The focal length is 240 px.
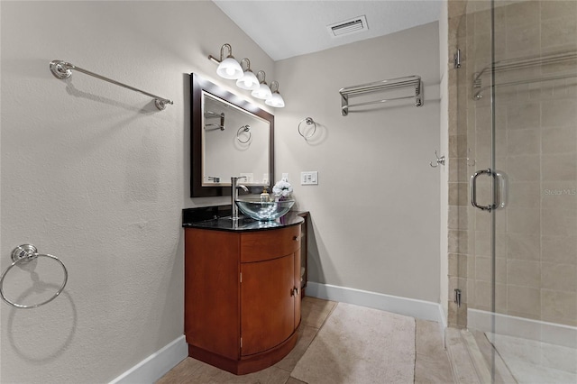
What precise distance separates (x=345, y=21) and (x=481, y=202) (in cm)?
161

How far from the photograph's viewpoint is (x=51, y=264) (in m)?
0.91

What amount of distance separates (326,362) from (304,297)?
854 mm

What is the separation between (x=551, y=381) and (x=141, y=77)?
250 cm

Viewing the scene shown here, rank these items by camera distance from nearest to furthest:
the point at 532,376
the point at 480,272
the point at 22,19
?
the point at 22,19, the point at 532,376, the point at 480,272

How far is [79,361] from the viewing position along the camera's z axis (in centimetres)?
98

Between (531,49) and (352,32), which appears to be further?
(352,32)

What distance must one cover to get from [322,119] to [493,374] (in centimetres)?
201

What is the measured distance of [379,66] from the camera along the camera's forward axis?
2016mm

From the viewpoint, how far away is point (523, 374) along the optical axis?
1170mm

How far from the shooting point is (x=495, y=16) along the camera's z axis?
1374 millimetres

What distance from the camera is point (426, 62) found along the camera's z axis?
6.14ft

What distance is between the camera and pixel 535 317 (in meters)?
1.35

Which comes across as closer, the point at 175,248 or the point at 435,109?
the point at 175,248

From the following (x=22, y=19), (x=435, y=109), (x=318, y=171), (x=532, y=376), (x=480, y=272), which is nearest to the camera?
(x=22, y=19)

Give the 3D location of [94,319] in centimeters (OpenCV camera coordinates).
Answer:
(-83, 55, 102)

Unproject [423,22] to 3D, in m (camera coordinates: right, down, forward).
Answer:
(1.04, -1.31, 1.85)

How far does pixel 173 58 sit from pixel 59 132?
0.75 m

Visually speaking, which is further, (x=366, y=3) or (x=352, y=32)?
(x=352, y=32)

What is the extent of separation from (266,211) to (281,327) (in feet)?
2.32

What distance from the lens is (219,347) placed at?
1.33 metres

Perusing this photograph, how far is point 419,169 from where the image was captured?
1884 millimetres

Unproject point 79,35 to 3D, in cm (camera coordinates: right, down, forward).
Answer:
(-86, -64, 98)
